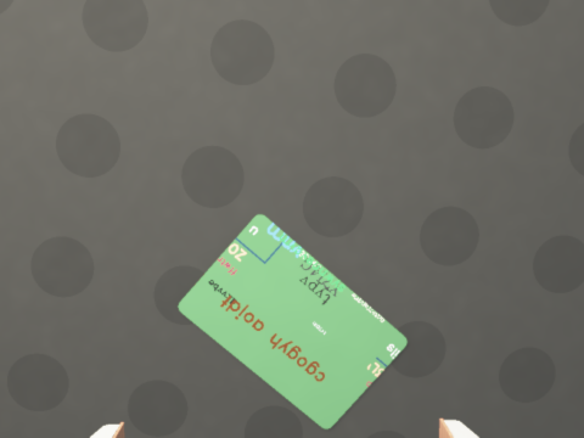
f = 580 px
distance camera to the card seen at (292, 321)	24.9 cm
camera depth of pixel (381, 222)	24.5 cm
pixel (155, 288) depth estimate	24.5 cm
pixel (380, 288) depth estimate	24.9 cm
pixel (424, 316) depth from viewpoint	25.2 cm
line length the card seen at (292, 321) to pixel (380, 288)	4.0 cm
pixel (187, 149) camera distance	23.8 cm
